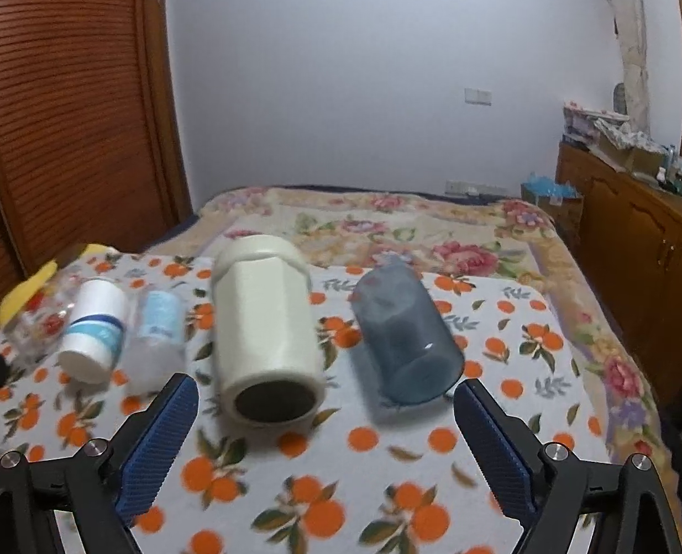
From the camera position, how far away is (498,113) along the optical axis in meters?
1.781

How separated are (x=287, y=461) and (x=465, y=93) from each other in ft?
7.033

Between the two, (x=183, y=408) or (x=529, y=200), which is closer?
(x=183, y=408)

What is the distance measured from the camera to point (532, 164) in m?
1.908

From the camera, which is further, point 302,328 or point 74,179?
point 74,179

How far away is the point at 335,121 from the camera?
1.981 metres

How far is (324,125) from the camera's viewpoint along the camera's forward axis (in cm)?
199.7

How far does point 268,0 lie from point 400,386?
228.2cm

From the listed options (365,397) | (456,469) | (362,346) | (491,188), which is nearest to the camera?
(456,469)

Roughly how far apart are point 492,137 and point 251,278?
2118 mm

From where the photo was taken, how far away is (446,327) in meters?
0.231

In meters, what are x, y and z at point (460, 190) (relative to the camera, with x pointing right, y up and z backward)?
(0.789, 0.573, -2.104)

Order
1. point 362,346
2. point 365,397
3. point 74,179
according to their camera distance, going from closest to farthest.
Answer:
1. point 365,397
2. point 362,346
3. point 74,179

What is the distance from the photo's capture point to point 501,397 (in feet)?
0.790

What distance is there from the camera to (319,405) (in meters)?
0.220

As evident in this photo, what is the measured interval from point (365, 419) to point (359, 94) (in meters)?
2.036

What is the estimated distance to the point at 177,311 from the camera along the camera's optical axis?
27.4cm

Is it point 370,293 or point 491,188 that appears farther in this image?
point 491,188

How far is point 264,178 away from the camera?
88.58 inches

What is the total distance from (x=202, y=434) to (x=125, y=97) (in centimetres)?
122.9

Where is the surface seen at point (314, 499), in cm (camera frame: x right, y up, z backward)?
(-1.5, -13.9, -18.0)

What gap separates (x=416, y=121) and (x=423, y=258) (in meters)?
1.329

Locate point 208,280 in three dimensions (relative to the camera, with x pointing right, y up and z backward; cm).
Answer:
(-15.8, -0.4, -38.6)
